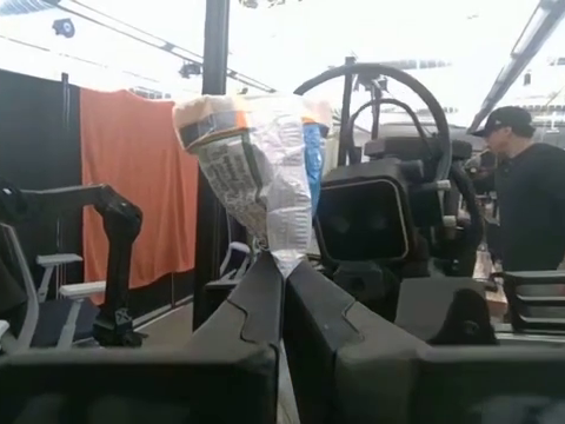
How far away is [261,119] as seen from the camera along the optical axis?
0.10 metres

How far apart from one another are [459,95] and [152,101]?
3.29m

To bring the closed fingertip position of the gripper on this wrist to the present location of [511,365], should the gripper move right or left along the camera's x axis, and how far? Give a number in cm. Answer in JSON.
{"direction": "right", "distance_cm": 2.1}

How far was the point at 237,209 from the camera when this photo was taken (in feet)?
0.33

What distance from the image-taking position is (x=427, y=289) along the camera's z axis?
16.4 cm

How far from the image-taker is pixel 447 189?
248 mm

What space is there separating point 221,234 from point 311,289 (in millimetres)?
627

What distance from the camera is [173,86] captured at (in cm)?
340.1

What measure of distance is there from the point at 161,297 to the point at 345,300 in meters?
3.55

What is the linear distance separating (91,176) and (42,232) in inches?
23.73

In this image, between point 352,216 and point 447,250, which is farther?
point 447,250

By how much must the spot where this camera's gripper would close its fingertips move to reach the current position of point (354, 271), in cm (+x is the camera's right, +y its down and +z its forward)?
(3.8, 1.4, 9.6)

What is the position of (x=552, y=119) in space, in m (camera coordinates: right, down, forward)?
(2.956, -1.018, 4.394)

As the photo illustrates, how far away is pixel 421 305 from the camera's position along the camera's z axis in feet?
0.53

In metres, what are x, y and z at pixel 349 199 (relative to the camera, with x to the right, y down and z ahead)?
(0.035, -0.007, 0.208)

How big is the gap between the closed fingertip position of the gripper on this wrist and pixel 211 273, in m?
0.61

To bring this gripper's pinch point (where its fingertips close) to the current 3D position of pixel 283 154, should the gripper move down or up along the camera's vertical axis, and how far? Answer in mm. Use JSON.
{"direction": "up", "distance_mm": 32}

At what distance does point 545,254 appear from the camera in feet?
6.53

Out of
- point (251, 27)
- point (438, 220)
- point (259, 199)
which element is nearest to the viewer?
point (259, 199)

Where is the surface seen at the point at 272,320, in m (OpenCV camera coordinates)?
(-0.002, 0.019, 0.067)

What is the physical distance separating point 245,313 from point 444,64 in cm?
450.5

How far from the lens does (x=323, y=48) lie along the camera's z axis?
12.460 feet

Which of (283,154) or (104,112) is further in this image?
(104,112)

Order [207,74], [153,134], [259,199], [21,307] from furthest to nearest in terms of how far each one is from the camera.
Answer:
1. [153,134]
2. [21,307]
3. [207,74]
4. [259,199]

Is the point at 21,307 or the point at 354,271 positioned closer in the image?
the point at 354,271

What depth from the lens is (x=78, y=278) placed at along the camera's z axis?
6.979 ft

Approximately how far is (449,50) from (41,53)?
3620mm
